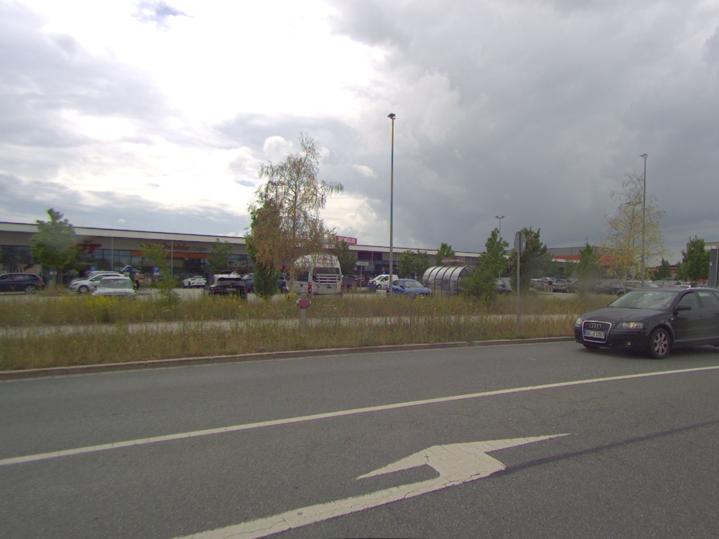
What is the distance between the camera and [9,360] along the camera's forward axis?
698 cm

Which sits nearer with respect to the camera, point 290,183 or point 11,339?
point 11,339

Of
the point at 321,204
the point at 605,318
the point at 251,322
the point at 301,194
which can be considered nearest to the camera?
the point at 605,318

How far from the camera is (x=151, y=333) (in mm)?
9453

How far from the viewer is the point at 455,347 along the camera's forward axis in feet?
31.1

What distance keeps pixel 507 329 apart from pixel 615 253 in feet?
53.8

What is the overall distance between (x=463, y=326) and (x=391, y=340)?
2408 mm

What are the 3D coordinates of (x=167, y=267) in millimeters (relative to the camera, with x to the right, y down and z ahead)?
(-5790, -76, 13660)

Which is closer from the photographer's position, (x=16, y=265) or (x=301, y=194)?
(x=301, y=194)

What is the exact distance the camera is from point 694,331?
9228mm

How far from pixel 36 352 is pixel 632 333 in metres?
10.9

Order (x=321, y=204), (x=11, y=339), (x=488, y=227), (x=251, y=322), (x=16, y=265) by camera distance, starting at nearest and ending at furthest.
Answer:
(x=11, y=339) < (x=251, y=322) < (x=321, y=204) < (x=488, y=227) < (x=16, y=265)

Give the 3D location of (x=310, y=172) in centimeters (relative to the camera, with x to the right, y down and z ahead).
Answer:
(-185, -356, 1697)

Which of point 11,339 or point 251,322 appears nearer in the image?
point 11,339

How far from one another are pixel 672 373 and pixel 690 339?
319 centimetres

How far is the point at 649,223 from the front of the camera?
2254 cm

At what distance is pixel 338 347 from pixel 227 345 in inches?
82.7

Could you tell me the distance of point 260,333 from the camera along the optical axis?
33.1ft

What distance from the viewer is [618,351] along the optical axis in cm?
904

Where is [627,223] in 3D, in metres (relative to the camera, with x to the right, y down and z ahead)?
(14.45, -2.36, 23.25)

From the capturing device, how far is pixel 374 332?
10067mm

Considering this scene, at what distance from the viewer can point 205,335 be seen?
8752 millimetres

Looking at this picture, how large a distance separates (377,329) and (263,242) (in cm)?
707
